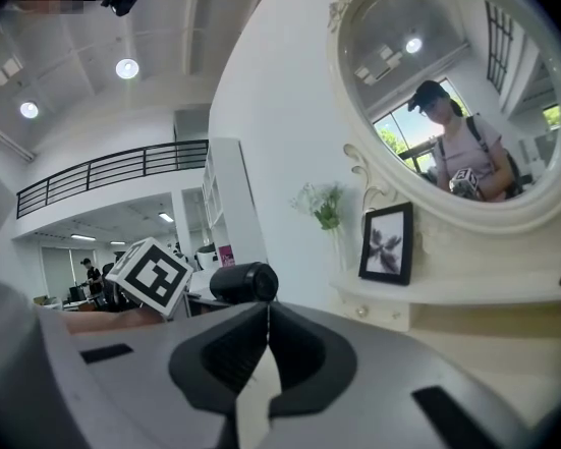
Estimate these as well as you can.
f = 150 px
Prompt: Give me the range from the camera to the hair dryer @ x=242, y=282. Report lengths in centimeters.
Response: 21.4 cm

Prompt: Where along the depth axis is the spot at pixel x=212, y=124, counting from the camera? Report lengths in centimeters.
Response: 258.8 cm

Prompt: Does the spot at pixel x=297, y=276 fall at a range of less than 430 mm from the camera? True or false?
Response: false

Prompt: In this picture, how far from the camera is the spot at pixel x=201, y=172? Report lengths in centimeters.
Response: 311.0 cm

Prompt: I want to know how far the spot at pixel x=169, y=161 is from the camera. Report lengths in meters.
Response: 3.009 m

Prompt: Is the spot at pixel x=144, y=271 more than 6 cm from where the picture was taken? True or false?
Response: true

